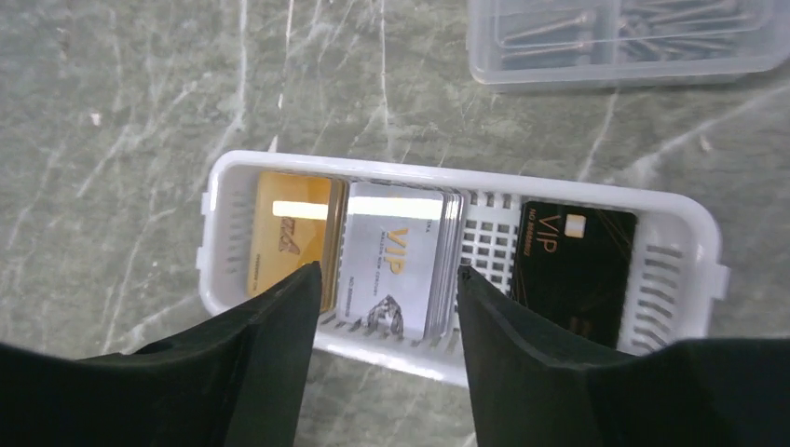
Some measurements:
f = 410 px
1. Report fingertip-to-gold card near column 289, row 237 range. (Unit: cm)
13.2cm.
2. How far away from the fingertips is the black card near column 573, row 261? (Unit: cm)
11.3cm.
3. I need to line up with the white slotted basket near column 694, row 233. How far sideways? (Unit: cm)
13.5cm right.
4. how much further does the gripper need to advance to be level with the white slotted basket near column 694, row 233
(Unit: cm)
2.9cm.
